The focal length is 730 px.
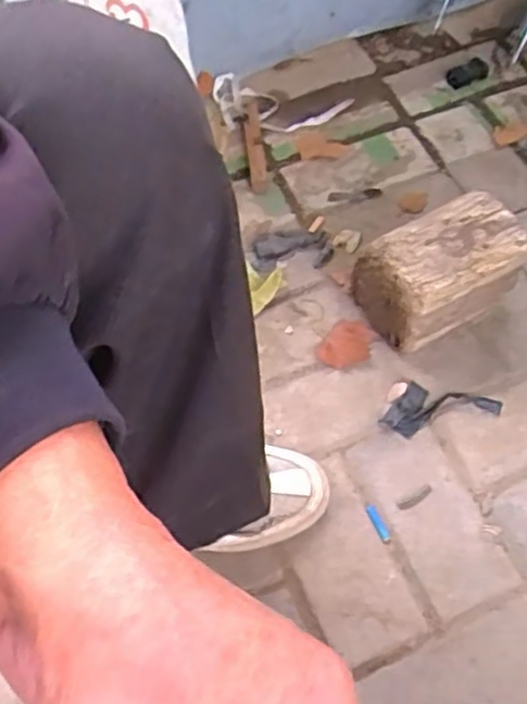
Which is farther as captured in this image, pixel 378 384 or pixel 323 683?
pixel 378 384

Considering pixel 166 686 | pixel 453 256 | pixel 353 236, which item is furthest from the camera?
pixel 353 236

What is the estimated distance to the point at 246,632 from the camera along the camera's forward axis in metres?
0.190

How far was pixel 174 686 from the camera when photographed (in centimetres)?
17.3

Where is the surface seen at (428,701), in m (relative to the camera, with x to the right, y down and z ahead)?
(0.144, 0.305, 0.613)

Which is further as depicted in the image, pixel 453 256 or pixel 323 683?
pixel 453 256

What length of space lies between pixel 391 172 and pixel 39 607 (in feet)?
2.901

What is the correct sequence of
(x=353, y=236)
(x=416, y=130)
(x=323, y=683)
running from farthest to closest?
(x=416, y=130) → (x=353, y=236) → (x=323, y=683)

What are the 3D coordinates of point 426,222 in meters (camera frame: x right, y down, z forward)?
(0.166, -0.130, 0.741)

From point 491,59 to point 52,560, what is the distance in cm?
110.9

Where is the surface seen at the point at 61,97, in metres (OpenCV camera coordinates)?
(-0.078, -0.098, 0.290)

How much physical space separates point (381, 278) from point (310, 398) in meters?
0.151

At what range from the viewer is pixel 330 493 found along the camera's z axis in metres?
0.723

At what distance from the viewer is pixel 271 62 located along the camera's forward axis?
1.110 meters

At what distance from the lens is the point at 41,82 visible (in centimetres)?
29.2

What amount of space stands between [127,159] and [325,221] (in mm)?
650

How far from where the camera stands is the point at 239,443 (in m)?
0.555

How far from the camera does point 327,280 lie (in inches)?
34.24

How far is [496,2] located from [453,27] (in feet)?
0.365

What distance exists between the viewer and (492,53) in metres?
1.114

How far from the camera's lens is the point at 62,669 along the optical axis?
0.175 meters

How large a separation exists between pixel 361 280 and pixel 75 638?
642 mm

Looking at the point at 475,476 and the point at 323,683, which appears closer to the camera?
the point at 323,683
